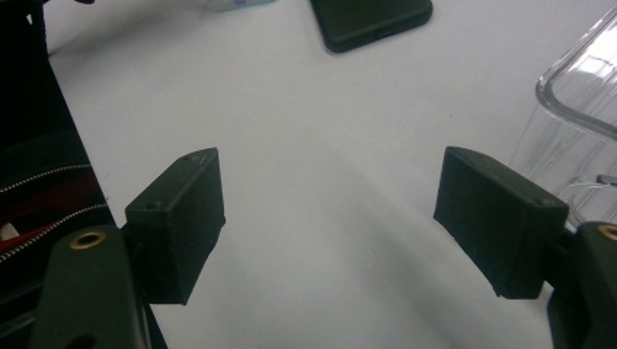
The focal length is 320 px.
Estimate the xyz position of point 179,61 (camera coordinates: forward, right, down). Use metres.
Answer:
(0.276, -0.112, -0.099)

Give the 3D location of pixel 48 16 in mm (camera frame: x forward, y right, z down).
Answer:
(410, -338, -206)

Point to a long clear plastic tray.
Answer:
(581, 80)

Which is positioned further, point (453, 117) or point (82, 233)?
point (453, 117)

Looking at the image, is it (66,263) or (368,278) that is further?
(368,278)

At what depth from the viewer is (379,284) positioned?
5.52 inches

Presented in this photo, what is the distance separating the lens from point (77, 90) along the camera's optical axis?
297 millimetres

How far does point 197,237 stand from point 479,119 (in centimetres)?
15.4

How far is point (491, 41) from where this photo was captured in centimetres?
19.4

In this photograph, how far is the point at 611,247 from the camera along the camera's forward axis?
0.200 feet

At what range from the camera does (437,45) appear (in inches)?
8.03

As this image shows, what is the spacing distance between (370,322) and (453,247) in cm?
4.9

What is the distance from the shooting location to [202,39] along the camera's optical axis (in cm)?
28.4

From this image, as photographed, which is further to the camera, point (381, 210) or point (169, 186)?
point (381, 210)

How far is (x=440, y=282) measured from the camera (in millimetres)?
134

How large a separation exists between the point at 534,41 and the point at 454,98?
0.201 ft

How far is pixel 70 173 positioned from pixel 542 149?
32.4 cm

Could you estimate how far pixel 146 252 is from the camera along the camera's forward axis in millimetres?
71
